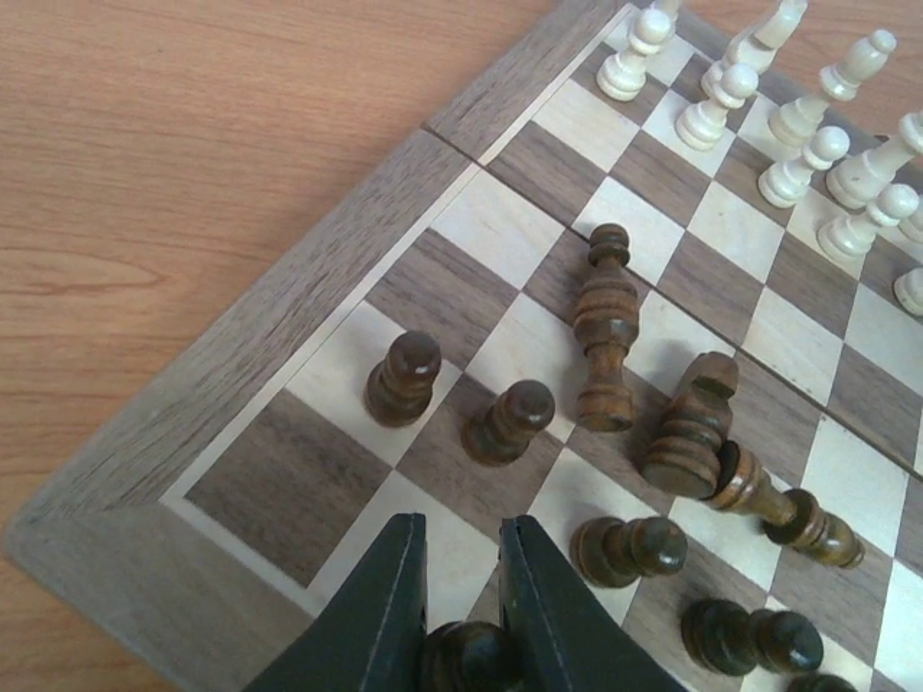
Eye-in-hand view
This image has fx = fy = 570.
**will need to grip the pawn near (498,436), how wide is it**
It measures about 1.1 cm.

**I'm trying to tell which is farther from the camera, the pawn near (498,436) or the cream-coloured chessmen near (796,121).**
It would be the cream-coloured chessmen.

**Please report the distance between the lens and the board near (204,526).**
About 11.1 cm.

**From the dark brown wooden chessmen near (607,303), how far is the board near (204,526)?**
Approximately 10.3 cm.

